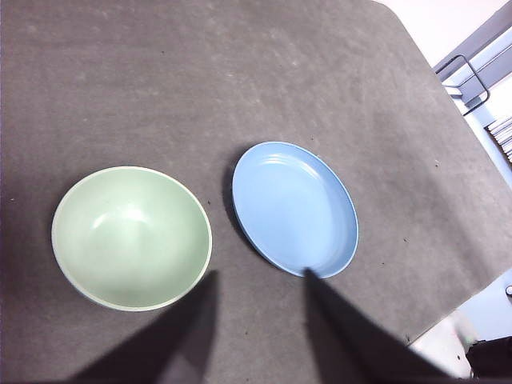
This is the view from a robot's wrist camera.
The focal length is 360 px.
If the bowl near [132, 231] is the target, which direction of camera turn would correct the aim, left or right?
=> Left.
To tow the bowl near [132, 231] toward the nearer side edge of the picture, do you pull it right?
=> No.
